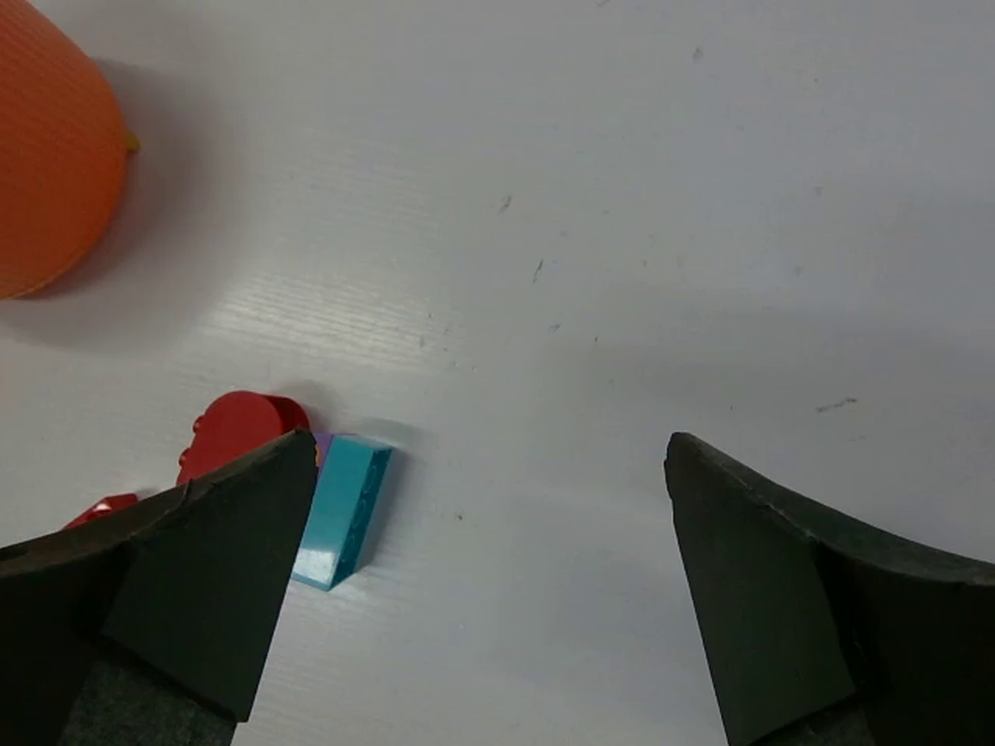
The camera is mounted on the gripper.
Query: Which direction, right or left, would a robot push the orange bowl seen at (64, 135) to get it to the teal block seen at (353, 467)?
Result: Right.
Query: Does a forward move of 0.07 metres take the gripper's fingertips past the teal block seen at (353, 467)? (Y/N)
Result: Y.
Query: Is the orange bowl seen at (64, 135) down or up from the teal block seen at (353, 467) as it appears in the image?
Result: Up.
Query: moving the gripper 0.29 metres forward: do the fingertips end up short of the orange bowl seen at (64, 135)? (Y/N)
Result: N.
